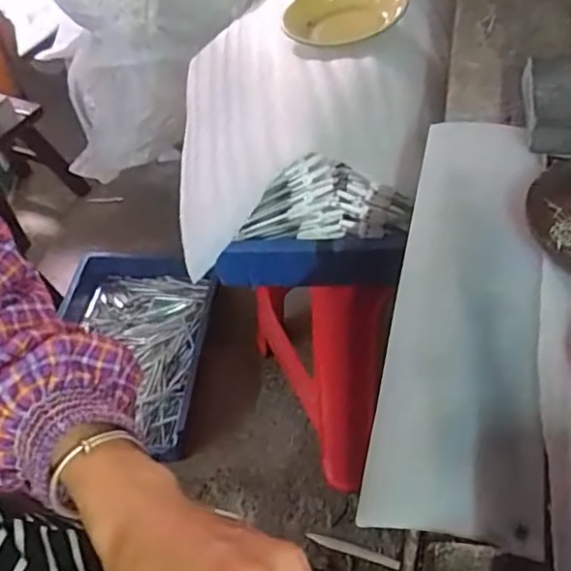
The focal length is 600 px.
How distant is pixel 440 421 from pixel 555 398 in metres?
0.067

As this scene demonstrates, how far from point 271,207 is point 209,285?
2.149 ft

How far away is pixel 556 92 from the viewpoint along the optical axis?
1.586ft

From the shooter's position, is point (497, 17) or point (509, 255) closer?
point (509, 255)

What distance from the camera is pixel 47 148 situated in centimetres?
140.1

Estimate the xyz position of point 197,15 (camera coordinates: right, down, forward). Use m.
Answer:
(-0.132, -0.406, 0.950)

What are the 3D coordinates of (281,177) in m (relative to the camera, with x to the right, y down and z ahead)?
(-0.003, -0.097, 0.555)

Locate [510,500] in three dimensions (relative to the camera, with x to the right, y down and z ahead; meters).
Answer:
(0.116, 0.111, 0.298)

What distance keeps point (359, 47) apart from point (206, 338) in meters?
0.647

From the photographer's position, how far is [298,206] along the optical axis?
21.49 inches

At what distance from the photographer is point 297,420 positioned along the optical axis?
3.422 feet

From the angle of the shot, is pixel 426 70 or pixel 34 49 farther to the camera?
pixel 34 49

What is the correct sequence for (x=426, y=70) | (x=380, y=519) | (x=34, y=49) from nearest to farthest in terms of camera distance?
1. (x=380, y=519)
2. (x=426, y=70)
3. (x=34, y=49)

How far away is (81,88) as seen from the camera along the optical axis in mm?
1179

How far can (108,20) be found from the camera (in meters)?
1.000

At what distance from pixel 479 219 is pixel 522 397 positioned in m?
0.138

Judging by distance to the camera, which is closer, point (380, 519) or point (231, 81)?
point (380, 519)

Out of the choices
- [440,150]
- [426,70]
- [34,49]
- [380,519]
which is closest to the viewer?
[380,519]

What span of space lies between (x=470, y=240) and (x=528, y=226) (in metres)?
0.043

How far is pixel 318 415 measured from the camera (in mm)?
920

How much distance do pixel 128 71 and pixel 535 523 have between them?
990mm

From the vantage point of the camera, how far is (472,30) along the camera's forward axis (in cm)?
62.6

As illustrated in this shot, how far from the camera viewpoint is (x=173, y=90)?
102.0 cm
